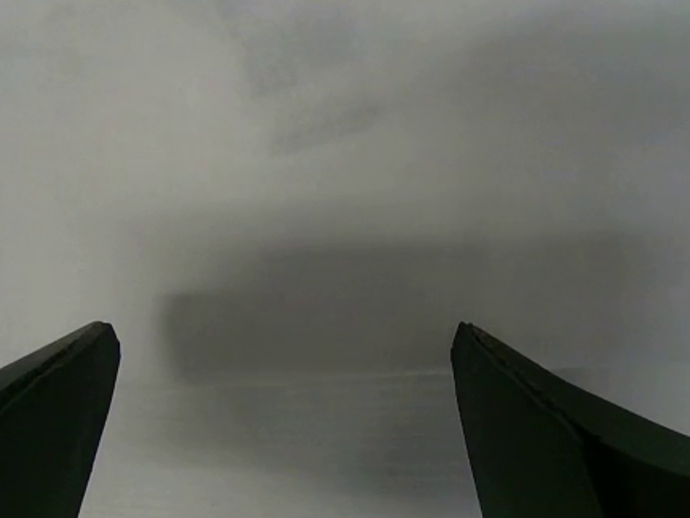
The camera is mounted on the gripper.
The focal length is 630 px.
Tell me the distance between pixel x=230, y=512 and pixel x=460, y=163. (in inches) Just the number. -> 5.3
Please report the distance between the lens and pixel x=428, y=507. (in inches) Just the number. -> 7.5
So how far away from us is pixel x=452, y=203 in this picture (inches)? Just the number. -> 6.1
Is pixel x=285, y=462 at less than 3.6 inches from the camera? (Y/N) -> N
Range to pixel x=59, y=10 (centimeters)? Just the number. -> 15.0
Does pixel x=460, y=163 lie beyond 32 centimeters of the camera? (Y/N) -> N
